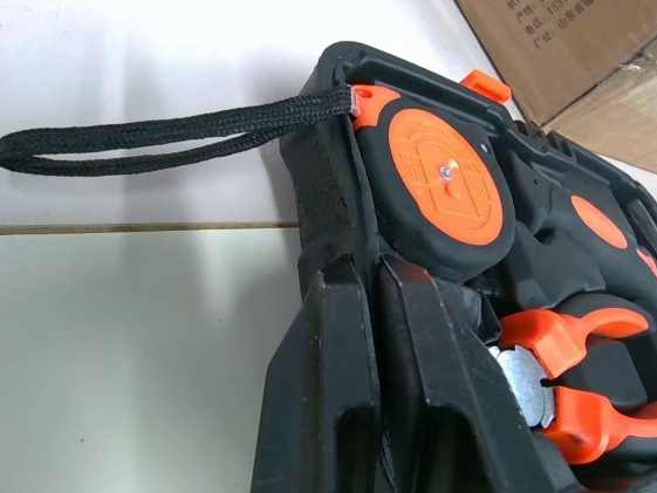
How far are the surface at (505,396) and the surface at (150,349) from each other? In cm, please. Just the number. 7.6
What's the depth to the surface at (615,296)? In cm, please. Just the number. 15.5
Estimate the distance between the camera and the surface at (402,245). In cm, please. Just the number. 11.1
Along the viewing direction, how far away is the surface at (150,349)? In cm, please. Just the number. 10.3
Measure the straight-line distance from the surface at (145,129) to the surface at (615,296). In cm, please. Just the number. 15.2
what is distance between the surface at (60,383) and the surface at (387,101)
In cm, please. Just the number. 10.3
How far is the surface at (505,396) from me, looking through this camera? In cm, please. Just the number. 6.1
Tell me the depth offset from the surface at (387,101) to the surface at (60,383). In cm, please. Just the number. -3.7
